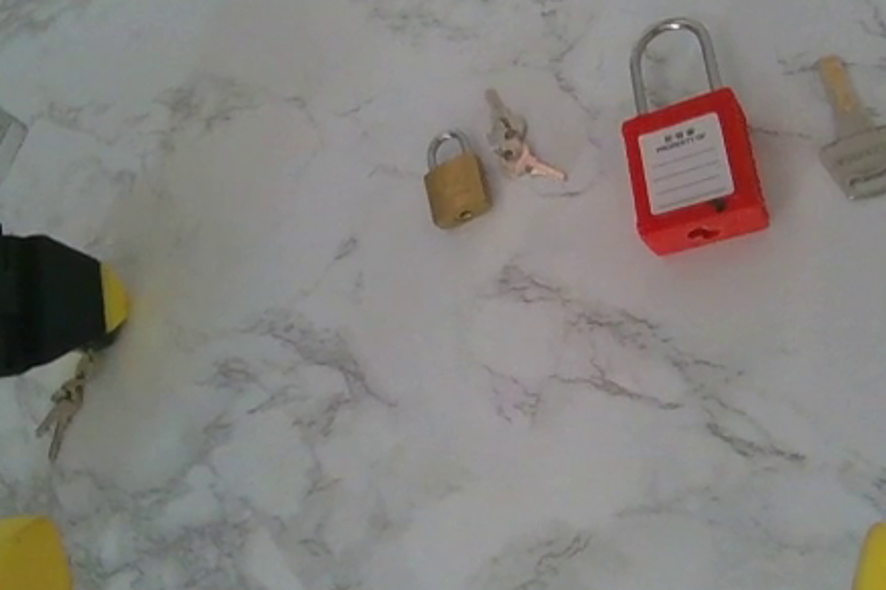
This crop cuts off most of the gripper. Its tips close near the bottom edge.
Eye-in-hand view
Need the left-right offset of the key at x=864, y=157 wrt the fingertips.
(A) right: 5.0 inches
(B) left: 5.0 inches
A
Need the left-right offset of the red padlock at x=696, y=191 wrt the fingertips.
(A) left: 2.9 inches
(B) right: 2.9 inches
B
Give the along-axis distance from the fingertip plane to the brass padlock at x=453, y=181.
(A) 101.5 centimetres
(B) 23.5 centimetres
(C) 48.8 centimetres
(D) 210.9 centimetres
B
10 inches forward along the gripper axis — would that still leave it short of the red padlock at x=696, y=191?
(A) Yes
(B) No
B
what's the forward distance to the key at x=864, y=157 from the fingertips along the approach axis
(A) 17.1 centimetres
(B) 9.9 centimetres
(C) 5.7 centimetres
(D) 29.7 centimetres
A
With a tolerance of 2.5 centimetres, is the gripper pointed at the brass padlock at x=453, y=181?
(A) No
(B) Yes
A
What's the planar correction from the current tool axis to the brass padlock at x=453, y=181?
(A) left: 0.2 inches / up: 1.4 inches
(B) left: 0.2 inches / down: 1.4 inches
B
